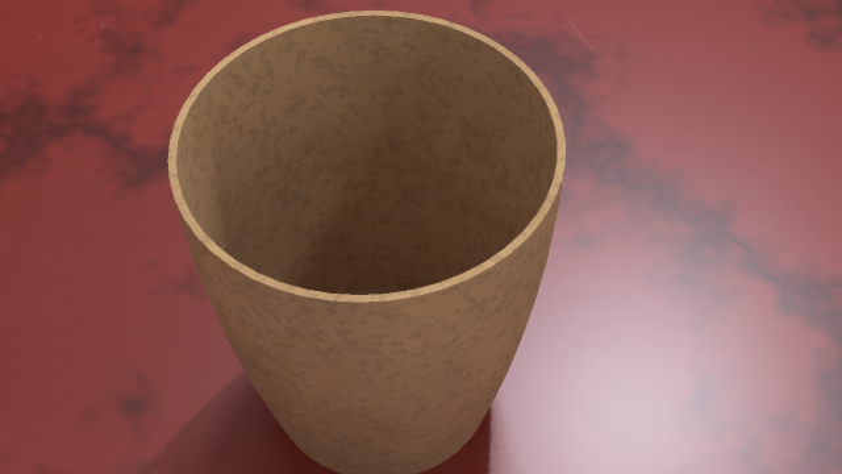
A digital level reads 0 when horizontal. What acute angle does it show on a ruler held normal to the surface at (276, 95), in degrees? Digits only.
4
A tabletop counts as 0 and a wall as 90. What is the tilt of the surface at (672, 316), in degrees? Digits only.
0
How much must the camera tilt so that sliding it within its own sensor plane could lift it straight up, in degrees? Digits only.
51
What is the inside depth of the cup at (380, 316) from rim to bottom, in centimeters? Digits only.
10
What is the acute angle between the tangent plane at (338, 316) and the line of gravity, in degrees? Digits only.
2
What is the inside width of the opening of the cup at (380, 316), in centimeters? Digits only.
9
